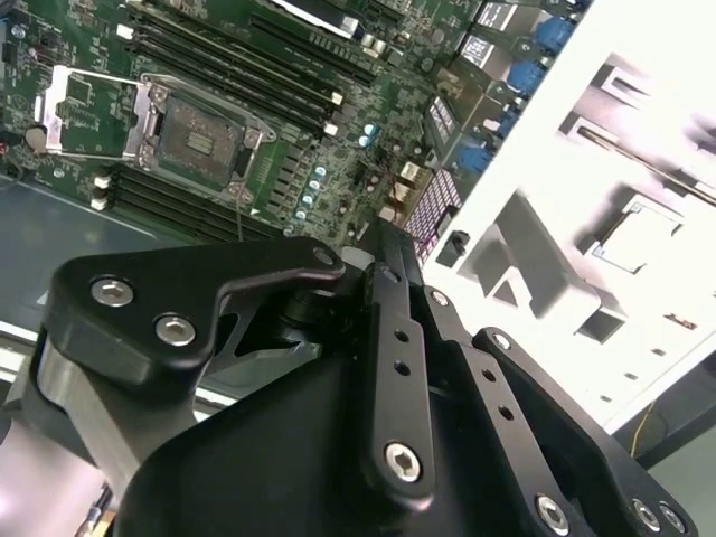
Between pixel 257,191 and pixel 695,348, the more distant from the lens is pixel 695,348.
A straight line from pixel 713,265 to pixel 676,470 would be 71.5 inches long.
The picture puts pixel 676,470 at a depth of 68.1 inches.
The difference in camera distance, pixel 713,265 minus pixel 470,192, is 8.2 inches.
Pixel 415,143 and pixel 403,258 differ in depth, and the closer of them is pixel 403,258.
